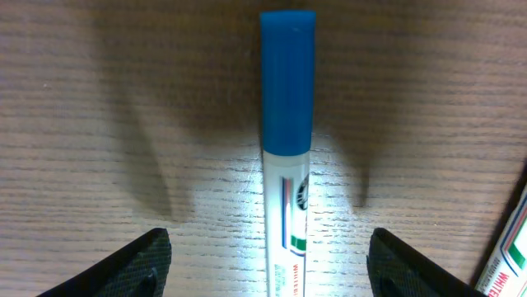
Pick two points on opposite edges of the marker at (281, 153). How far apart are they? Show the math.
Real size ≈ 1.5 cm
Edge pixels: (263, 153), (308, 153)
Size in the image = 308 - 263 = 45 px
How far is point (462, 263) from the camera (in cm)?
11.9
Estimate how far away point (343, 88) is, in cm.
8.5
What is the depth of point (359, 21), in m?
0.076
